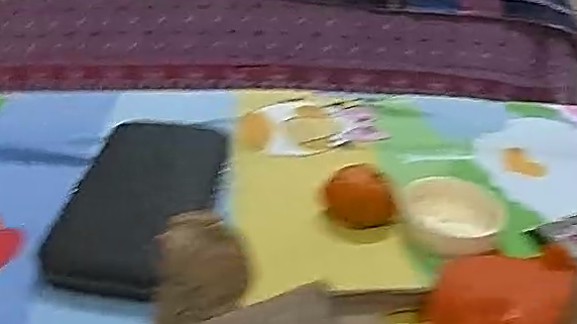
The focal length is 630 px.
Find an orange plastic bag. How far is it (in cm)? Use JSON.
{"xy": [498, 323], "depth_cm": 22.4}
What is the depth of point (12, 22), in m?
1.11
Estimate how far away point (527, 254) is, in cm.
32.4
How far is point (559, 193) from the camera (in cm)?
37.7
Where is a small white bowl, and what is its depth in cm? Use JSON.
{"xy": [452, 211], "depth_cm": 34.8}
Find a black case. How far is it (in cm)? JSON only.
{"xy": [135, 206], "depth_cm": 33.8}
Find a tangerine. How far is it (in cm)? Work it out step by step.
Position in the image: (356, 195)
Endpoints: (323, 205), (392, 191)
Span in the image = sqrt((392 - 323)**2 + (205 - 191)**2) = 70 px
Real span ~ 4.0 cm
Distance from the camera = focal length * real span / span in the image = 630 * 4.0 / 70 = 36.0 cm
